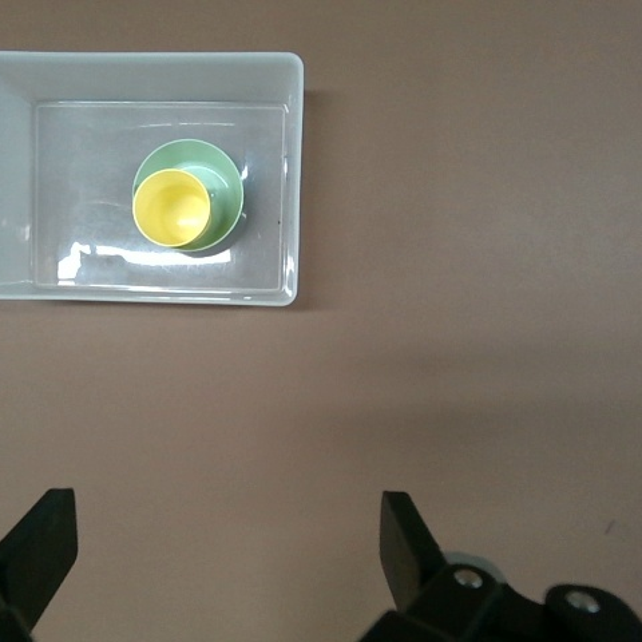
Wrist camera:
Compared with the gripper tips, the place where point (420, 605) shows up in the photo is lower.
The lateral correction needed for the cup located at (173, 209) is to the left.
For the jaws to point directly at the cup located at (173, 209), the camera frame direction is up.
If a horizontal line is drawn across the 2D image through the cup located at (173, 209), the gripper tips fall below it.
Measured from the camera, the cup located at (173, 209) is 526 millimetres away.
